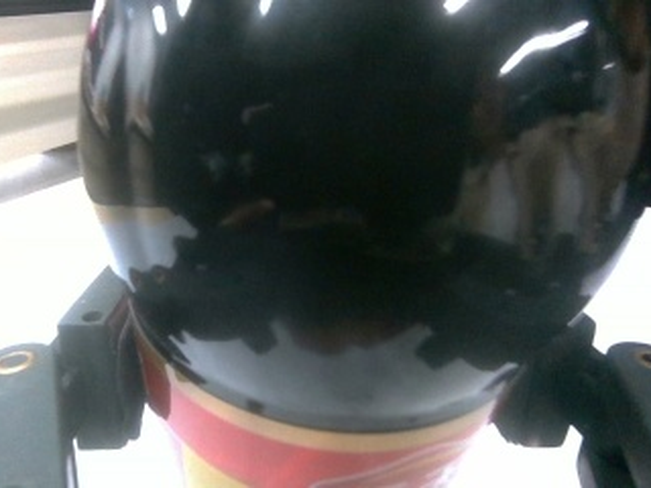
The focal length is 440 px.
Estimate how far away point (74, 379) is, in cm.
7.2
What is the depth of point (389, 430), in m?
0.066
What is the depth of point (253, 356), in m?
0.060
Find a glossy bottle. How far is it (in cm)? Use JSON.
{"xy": [363, 171], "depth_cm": 4.6}
